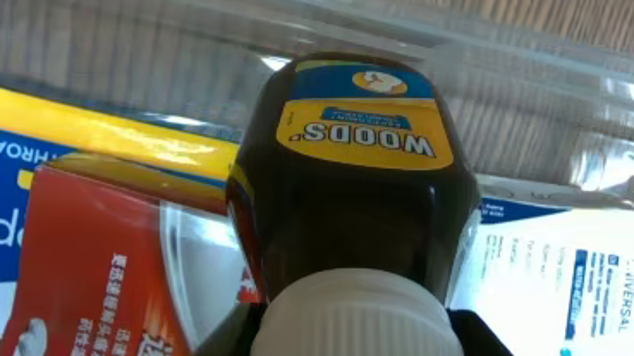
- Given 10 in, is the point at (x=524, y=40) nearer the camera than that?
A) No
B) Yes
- B
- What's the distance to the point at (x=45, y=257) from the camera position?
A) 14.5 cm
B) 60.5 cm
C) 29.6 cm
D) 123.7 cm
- A
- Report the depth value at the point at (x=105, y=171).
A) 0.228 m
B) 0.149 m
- B
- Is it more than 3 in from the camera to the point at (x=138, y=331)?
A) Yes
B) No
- A
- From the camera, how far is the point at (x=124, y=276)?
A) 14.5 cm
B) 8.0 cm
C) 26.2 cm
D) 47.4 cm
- A
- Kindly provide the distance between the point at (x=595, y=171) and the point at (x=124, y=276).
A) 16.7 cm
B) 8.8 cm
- A
